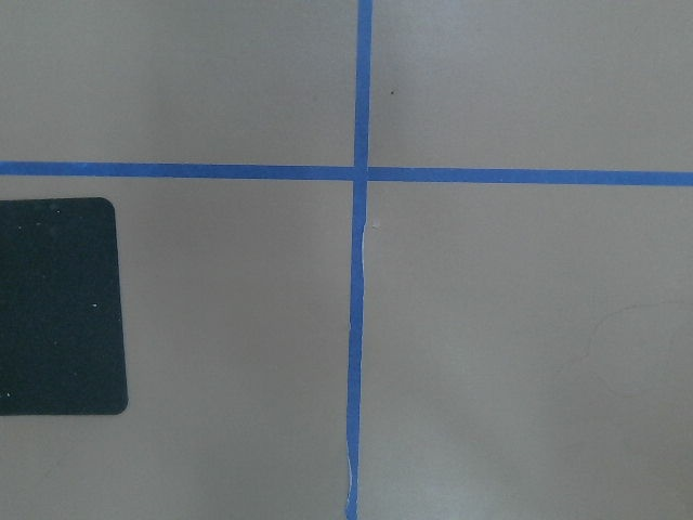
> Find the real distance, not the image one, between the surface at (x=159, y=212) and the surface at (x=626, y=192). [cm] Use a full sentence.
The straight-line distance between the surface at (x=159, y=212) and the surface at (x=626, y=192) is 34.0 centimeters.
> what is distance of the surface at (x=576, y=179) to the camera
[cm] Use a full sentence.
From the lens, the surface at (x=576, y=179) is about 36.0 centimeters away.
> how far away is the surface at (x=650, y=329) from the camera in this shot
[cm] Use a full sentence.
In camera coordinates, the surface at (x=650, y=329) has a depth of 37.2 centimeters.
> How far from the camera would you say the surface at (x=30, y=138) is (cm)? Use a full sentence.
Seen from the camera, the surface at (x=30, y=138) lies at a depth of 36.2 centimeters.
> Tell me how far into the scene the surface at (x=322, y=221) sits, measured from the camera. [cm] Use a full sentence.
In camera coordinates, the surface at (x=322, y=221) has a depth of 36.6 centimeters.
> How far does the surface at (x=626, y=192) lie from the point of view of this shot (cm)? Use a full sentence.
The depth of the surface at (x=626, y=192) is 36.1 centimeters.
